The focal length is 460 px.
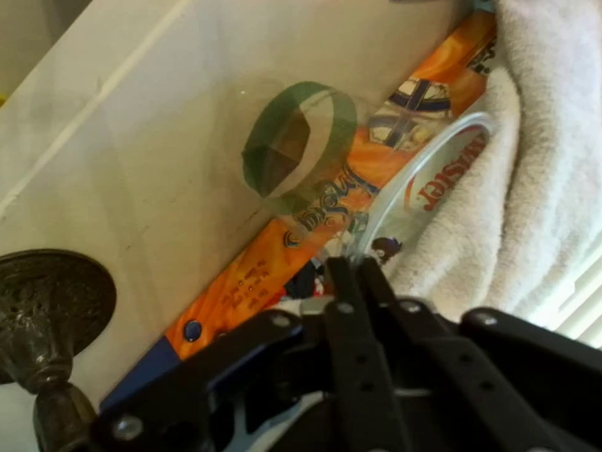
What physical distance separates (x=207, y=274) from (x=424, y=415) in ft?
0.746

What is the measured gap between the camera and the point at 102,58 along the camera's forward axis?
19.6cm

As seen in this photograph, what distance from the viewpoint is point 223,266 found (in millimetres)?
308

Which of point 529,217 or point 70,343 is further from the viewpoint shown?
point 70,343

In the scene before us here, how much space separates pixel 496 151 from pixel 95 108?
170 mm

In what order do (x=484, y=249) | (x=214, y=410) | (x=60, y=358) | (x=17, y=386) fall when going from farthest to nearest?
1. (x=17, y=386)
2. (x=60, y=358)
3. (x=484, y=249)
4. (x=214, y=410)

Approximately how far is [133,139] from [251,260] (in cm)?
11.8

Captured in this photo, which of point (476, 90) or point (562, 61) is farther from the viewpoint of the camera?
point (476, 90)

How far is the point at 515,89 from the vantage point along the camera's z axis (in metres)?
0.214

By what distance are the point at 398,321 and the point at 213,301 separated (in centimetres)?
19.6

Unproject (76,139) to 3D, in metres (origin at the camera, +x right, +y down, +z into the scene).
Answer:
(-0.096, -0.037, 0.192)

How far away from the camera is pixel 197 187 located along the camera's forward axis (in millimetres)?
251

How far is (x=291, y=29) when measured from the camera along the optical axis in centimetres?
22.9

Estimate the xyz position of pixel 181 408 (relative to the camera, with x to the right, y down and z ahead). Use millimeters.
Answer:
(-23, 36, 88)

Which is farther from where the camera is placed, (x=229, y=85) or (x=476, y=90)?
(x=476, y=90)

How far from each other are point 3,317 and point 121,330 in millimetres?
84

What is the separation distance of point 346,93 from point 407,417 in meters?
0.222

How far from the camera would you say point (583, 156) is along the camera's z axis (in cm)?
21.1

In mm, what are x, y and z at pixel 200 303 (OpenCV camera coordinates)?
(-68, 52, 304)

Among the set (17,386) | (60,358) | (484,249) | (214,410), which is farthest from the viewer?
(17,386)

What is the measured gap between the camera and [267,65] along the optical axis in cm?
23.3

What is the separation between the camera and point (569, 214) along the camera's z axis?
0.209 meters

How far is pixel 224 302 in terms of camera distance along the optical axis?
0.963 feet
